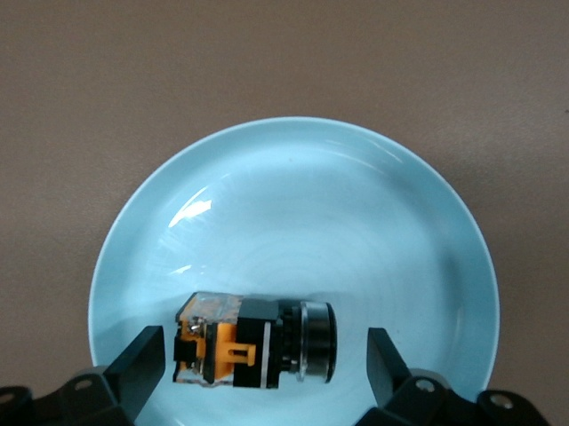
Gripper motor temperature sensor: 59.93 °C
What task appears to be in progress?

Possibly grasping or placing an item.

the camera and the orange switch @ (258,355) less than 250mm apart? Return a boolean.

true

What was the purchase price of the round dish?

Cannot be determined from the photo.

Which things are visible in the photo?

A light blue plate, a black and orange switch-like component, two black gripper fingers, and a brown surface.

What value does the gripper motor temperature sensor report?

The gripper motor temperature sensor reports 59.93 °C.

